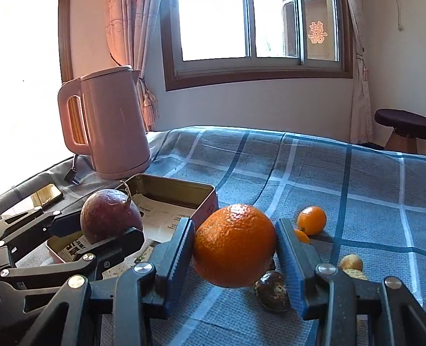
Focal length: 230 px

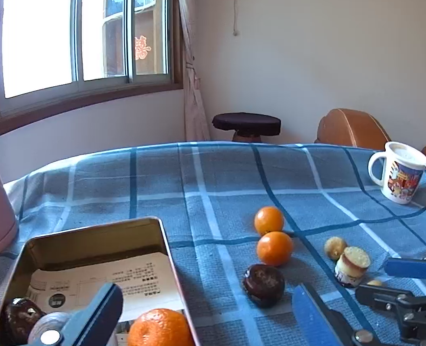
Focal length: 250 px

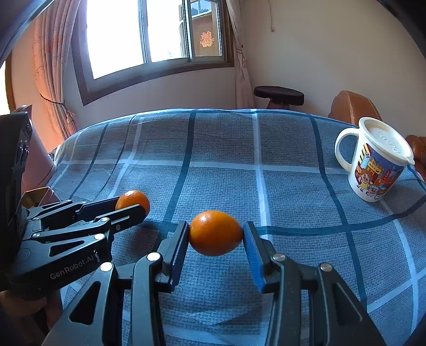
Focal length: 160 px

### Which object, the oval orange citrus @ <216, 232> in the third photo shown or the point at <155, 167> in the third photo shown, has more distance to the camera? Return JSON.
{"result": "point at <155, 167> in the third photo shown"}

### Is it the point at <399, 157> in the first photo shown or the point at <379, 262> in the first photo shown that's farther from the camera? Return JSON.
{"result": "point at <399, 157> in the first photo shown"}

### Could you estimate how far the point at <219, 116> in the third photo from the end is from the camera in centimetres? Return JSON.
{"result_cm": 138.5}

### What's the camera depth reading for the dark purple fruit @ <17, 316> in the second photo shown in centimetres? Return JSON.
{"result_cm": 11.3}

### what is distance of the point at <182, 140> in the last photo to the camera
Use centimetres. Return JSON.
{"result_cm": 25.5}

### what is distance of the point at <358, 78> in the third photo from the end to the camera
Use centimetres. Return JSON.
{"result_cm": 183.0}

